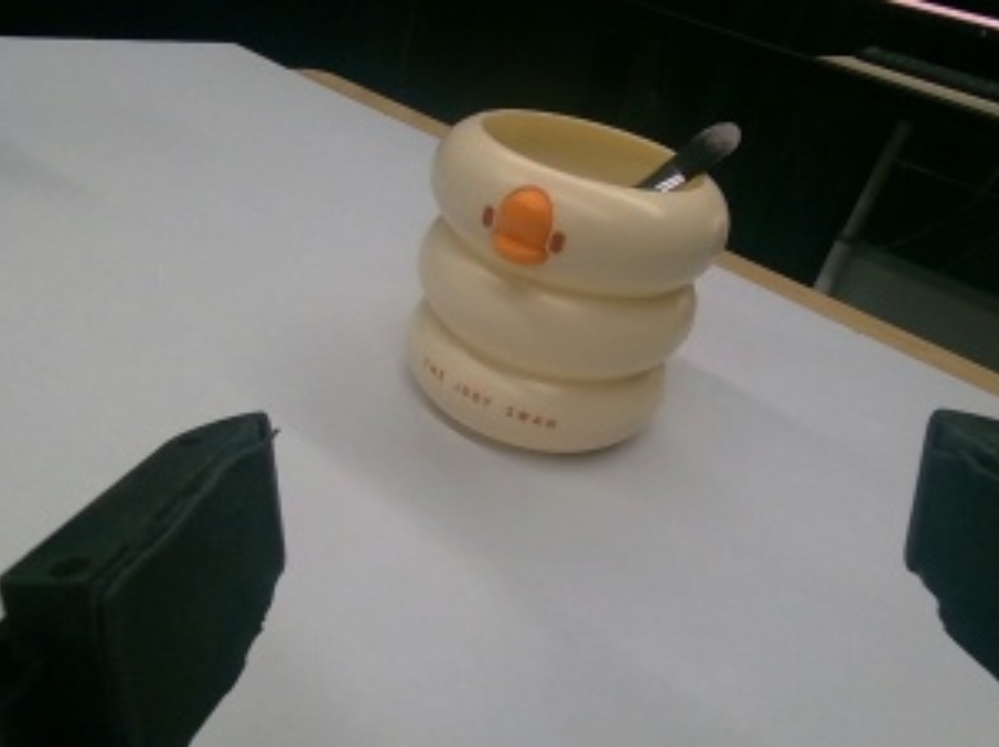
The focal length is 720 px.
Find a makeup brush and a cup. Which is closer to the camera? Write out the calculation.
Makeup brush: at (712, 143), depth ≈ 24.4 cm
Cup: at (567, 256), depth ≈ 21.1 cm
Compare the depths: 21.1 < 24.4
Closer: cup
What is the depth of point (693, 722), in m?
0.18
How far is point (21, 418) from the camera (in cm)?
21.8
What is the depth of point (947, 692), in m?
0.21
